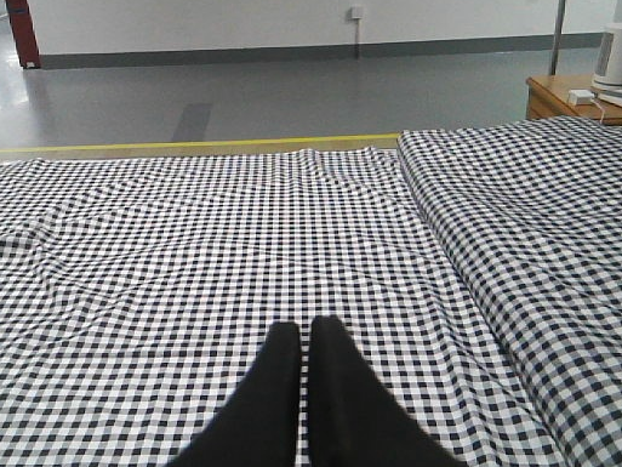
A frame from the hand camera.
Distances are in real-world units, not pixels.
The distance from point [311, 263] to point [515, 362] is 380 millimetres.
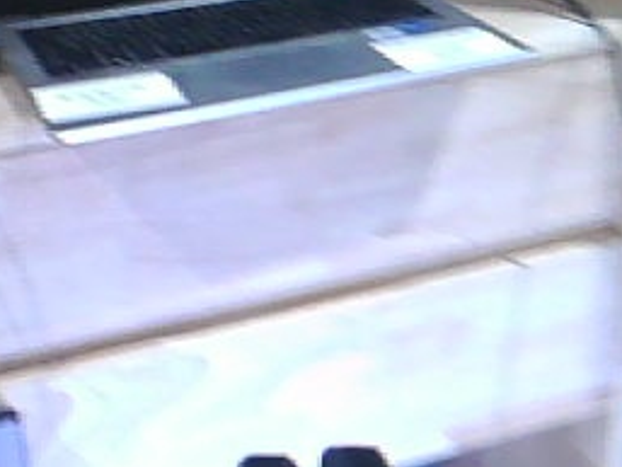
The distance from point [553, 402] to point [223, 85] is 401 millimetres.
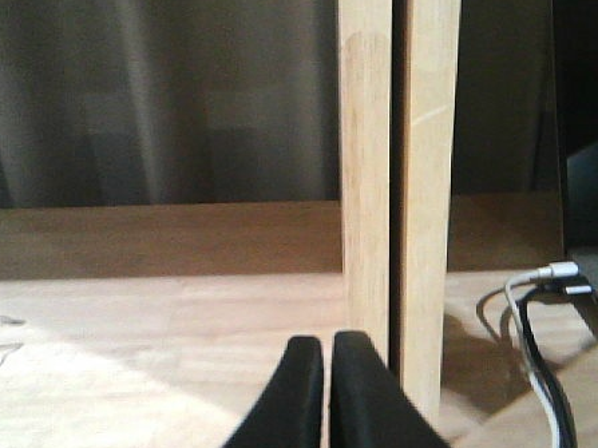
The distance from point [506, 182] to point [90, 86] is 410 millimetres.
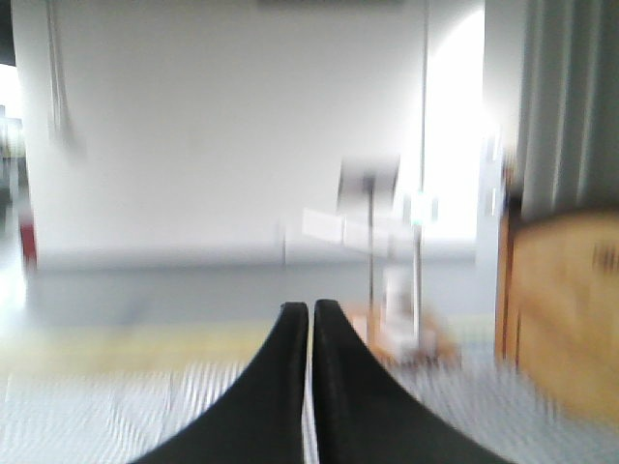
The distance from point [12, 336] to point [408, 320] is 2588 millimetres.
